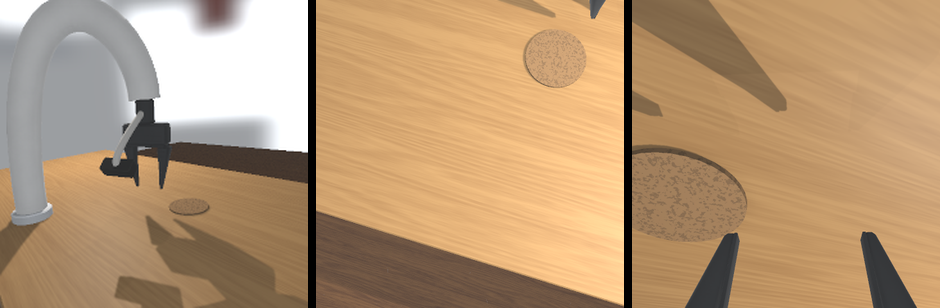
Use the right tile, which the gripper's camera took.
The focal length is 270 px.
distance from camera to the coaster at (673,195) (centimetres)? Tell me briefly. The camera is separated from the coaster at (673,195) by 18.0 centimetres.
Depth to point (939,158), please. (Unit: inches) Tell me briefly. Looking through the camera, point (939,158) is about 6.4 inches away.
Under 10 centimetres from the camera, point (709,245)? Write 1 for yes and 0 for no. 0
